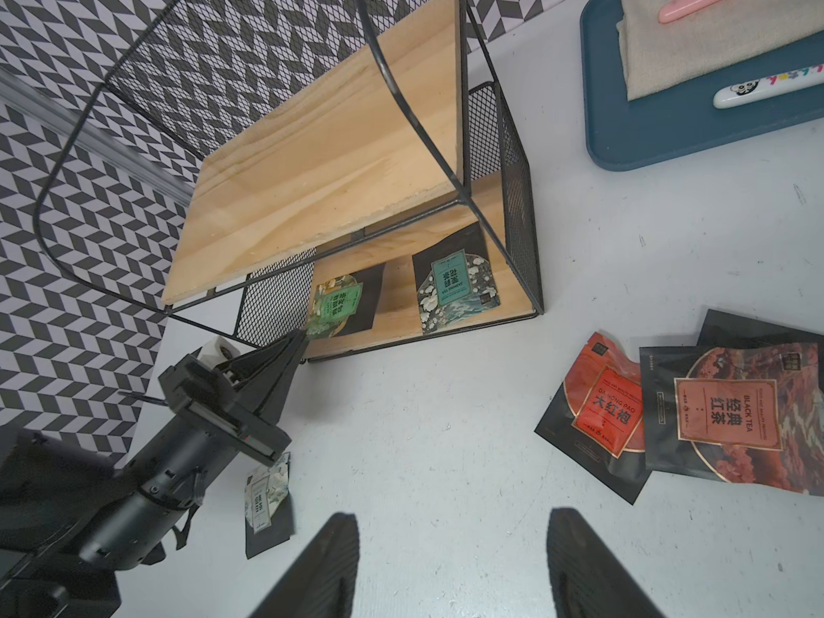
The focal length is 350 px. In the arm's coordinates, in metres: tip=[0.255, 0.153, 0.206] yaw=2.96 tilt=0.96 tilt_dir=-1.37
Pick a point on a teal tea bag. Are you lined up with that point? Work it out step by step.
Teal tea bag: pixel (455, 285)
Going straight down, the gripper lands at: (555, 496)
Offset right in the picture ~ -0.063 m
Offset up in the picture ~ 0.167 m
Picture right, in the arm's axes = (cos(yaw), sin(yaw)) = (cos(2.96), sin(2.96)) = (-0.984, 0.181)
Picture up, in the arm's axes = (-sin(yaw), cos(yaw)) = (-0.181, -0.984)
Move = offset right * picture right + offset up * picture up = -0.063 * (-0.984, 0.181) + 0.167 * (-0.181, -0.984) = (0.032, -0.176) m
New position = tip + move = (0.255, 0.153) + (0.032, -0.176) = (0.287, -0.023) m
Length of the move = sqrt(0.032**2 + (-0.176)**2) = 0.179 m
Lined up (within 0.02 m)? 0.179 >= 0.02, so no
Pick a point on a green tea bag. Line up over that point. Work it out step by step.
Green tea bag: pixel (337, 308)
Going straight down, the gripper lands at: (555, 496)
Offset right in the picture ~ -0.212 m
Offset up in the picture ~ 0.178 m
Picture right, in the arm's axes = (cos(yaw), sin(yaw)) = (cos(2.96), sin(2.96)) = (-0.984, 0.181)
Picture up, in the arm's axes = (-sin(yaw), cos(yaw)) = (-0.181, -0.984)
Move = offset right * picture right + offset up * picture up = -0.212 * (-0.984, 0.181) + 0.178 * (-0.181, -0.984) = (0.176, -0.214) m
New position = tip + move = (0.255, 0.153) + (0.176, -0.214) = (0.431, -0.061) m
Length of the move = sqrt(0.176**2 + (-0.214)**2) = 0.277 m
Lined up already (within 0.02 m)? 0.277 >= 0.02, so no
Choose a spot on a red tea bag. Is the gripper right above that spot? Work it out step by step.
Red tea bag: pixel (602, 411)
Going straight down, the gripper lands at: (555, 496)
Offset right in the picture ~ 0.040 m
Offset up in the picture ~ 0.053 m
Picture right, in the arm's axes = (cos(yaw), sin(yaw)) = (cos(2.96), sin(2.96)) = (-0.984, 0.181)
Picture up, in the arm's axes = (-sin(yaw), cos(yaw)) = (-0.181, -0.984)
Move = offset right * picture right + offset up * picture up = 0.040 * (-0.984, 0.181) + 0.053 * (-0.181, -0.984) = (-0.049, -0.045) m
New position = tip + move = (0.255, 0.153) + (-0.049, -0.045) = (0.206, 0.108) m
Length of the move = sqrt((-0.049)**2 + (-0.045)**2) = 0.067 m
Lined up (within 0.02 m)? 0.067 >= 0.02, so no
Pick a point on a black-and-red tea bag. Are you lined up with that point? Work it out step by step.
Black-and-red tea bag: pixel (733, 419)
Going straight down, the gripper lands at: (555, 496)
Offset right in the picture ~ 0.110 m
Offset up in the picture ~ 0.042 m
Picture right, in the arm's axes = (cos(yaw), sin(yaw)) = (cos(2.96), sin(2.96)) = (-0.984, 0.181)
Picture up, in the arm's axes = (-sin(yaw), cos(yaw)) = (-0.181, -0.984)
Move = offset right * picture right + offset up * picture up = 0.110 * (-0.984, 0.181) + 0.042 * (-0.181, -0.984) = (-0.116, -0.021) m
New position = tip + move = (0.255, 0.153) + (-0.116, -0.021) = (0.139, 0.132) m
Length of the move = sqrt((-0.116)**2 + (-0.021)**2) = 0.118 m
Lined up (within 0.02 m)? 0.118 >= 0.02, so no
